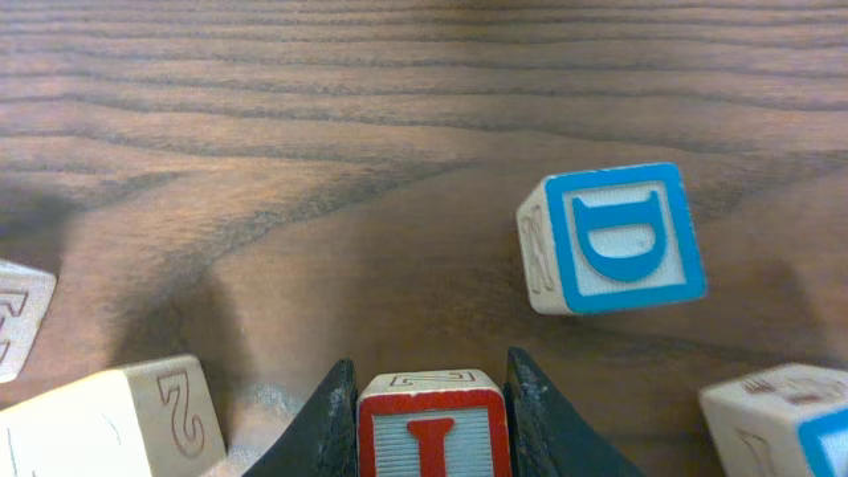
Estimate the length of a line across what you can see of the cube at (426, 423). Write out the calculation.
Real span: about 2.8 cm
Edges: (358, 423), (506, 423)
Span in pixels = 506 - 358 = 148 px
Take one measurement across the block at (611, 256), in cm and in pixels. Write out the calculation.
Real span: about 3.0 cm
Edges: (600, 170), (619, 309)
Span in pixels = sqrt((619 - 600)^2 + (309 - 170)^2) = 140 px
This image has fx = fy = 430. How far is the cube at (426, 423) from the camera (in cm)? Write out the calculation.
Depth = focal length * real span / span in pixels = 430 * 2.8 / 148 = 8.1 cm
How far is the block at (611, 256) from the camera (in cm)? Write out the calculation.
Depth = focal length * real span / span in pixels = 430 * 3.0 / 140 = 9.2 cm
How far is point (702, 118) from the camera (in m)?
0.131
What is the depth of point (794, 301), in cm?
12.0
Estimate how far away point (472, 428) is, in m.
0.080
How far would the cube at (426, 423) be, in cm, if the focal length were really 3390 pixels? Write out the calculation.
Depth = focal length * real span / span in pixels = 3390 * 2.8 / 148 = 64.1 cm
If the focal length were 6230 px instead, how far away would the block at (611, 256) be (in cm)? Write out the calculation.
Depth = focal length * real span / span in pixels = 6230 * 3.0 / 140 = 133.5 cm
